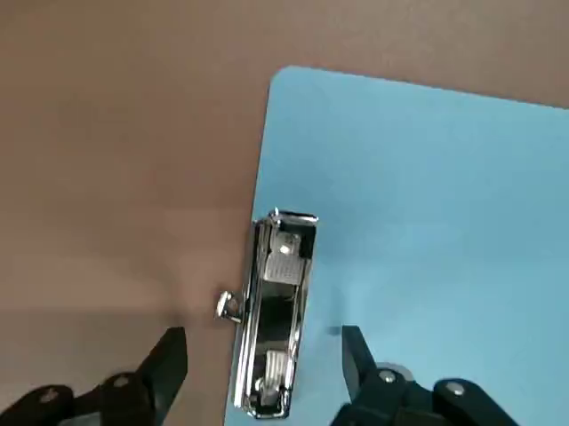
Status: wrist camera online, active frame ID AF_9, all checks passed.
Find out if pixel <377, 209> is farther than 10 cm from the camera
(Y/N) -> Y.
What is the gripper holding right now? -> Nothing, its jaws are open.
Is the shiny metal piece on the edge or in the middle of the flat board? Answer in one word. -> Edge
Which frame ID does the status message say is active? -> The active frame ID is AF_9.
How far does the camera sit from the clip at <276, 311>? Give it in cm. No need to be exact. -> Its depth is about 16 cm.
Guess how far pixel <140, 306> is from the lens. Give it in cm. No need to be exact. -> Maybe 16 cm.
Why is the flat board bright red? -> The board isn't red; it is light blue.
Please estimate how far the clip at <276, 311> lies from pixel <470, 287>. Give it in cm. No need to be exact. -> My estimate is 9 cm.
